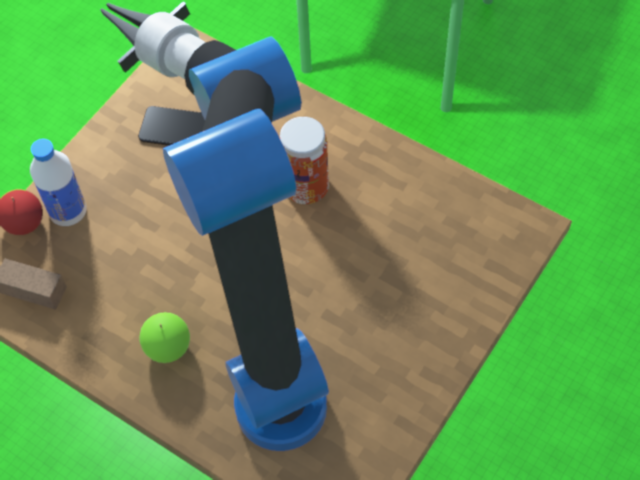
**How far does the camera sit from the spot at [219, 186], in m?**
About 1.11 meters

**By what amount is the spot at [462, 126] deeper than the jar @ [307, 158], in m?**
About 1.25 meters

**which is deeper the bottle @ [56, 184] or the spot at [0, 347]**
The spot at [0, 347]

